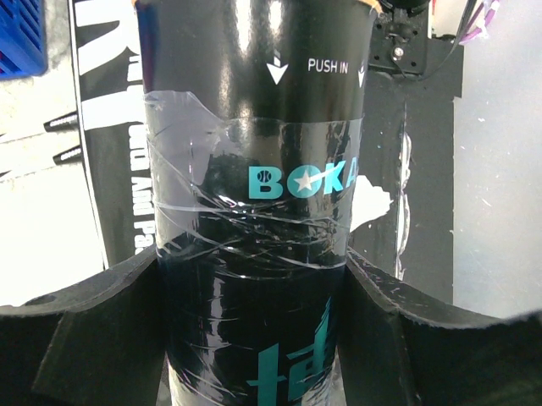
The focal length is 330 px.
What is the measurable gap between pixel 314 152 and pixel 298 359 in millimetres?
60

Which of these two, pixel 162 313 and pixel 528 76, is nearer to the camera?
pixel 162 313

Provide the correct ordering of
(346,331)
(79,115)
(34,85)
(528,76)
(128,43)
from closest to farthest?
(346,331), (79,115), (128,43), (34,85), (528,76)

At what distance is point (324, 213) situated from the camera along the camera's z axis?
3.29 inches

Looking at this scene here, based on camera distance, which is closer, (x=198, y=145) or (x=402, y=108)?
(x=198, y=145)

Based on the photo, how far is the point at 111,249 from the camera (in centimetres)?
27.0

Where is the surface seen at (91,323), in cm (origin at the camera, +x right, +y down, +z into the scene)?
(-3.8, 2.5, 6.9)

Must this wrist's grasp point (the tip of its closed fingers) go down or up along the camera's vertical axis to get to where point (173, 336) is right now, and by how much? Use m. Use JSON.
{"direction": "down", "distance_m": 0.023}

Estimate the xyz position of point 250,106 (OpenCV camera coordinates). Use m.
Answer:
(-0.004, -0.021, 0.070)

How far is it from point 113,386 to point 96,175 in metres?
0.238

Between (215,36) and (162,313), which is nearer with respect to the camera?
(215,36)

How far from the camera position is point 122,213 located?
277mm

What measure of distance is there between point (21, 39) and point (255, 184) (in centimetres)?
33.7

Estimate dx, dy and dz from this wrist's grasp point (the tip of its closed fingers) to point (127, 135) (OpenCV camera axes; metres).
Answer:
(-0.118, -0.078, 0.137)

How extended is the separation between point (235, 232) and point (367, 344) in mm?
48

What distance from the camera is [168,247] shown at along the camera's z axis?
9.3 centimetres

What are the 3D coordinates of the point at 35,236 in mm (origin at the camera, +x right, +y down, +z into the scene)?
(-215, 29, 300)

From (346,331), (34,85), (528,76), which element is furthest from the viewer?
(528,76)

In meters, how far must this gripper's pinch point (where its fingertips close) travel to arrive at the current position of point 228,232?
0.071

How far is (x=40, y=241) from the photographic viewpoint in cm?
29.9

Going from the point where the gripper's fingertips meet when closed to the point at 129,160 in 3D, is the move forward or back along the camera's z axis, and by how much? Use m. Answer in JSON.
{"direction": "forward", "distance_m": 0.134}

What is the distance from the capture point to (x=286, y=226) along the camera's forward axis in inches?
3.14

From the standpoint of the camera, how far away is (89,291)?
0.271ft

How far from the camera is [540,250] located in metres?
0.318

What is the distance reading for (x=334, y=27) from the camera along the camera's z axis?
7.0 centimetres

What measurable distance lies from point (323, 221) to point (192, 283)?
0.038 m

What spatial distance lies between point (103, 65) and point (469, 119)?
1.206 feet
